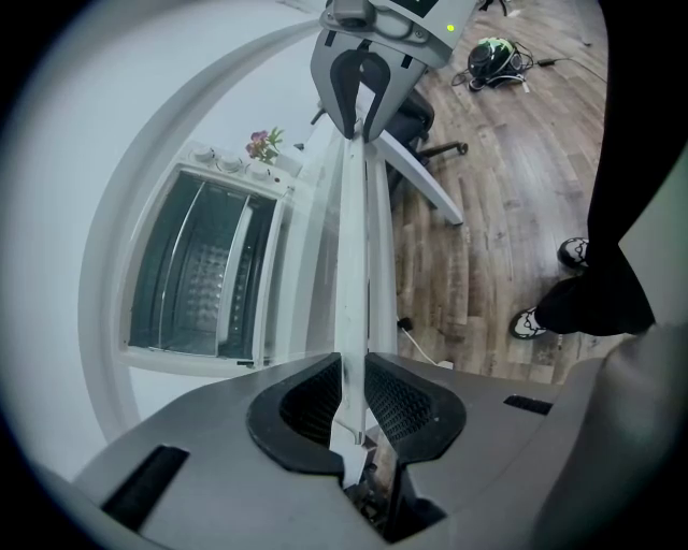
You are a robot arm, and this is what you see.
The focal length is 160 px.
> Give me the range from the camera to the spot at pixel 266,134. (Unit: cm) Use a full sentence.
In this image, the depth of the spot at pixel 266,134 is roughly 28.5 centimetres.
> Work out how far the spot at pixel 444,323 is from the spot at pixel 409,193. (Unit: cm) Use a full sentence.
The spot at pixel 444,323 and the spot at pixel 409,193 are 85.0 centimetres apart.
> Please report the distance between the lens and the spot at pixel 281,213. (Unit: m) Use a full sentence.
The spot at pixel 281,213 has a depth from the camera of 0.304 metres.
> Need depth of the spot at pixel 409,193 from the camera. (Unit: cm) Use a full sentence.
In camera coordinates, the spot at pixel 409,193 has a depth of 99.9 centimetres.
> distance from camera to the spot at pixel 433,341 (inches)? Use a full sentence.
The camera is separated from the spot at pixel 433,341 by 28.8 inches.
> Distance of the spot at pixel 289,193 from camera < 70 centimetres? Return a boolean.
True
